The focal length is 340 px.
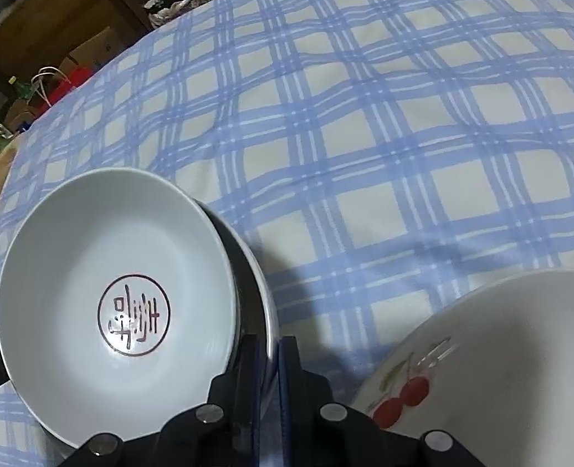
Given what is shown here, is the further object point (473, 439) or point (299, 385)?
point (473, 439)

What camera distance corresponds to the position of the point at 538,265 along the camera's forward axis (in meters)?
0.128

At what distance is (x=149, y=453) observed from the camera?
61 mm

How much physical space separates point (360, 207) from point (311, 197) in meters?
0.029

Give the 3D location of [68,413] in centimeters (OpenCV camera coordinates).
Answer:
(-9.7, 7.9, 11.4)

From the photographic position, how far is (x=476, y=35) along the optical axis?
0.647ft

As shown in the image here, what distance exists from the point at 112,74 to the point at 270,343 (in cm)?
38.2

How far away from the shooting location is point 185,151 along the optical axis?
0.232 m

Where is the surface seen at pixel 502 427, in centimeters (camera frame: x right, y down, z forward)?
(9.7, 8.2, 11.0)

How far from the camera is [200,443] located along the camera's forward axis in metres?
0.064

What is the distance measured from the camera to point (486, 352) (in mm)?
118

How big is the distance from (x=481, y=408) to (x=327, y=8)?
0.319 metres

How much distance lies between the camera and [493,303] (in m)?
0.114

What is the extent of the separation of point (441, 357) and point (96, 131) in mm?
359

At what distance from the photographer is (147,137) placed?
262mm

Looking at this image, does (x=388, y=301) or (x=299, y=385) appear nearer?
(x=299, y=385)
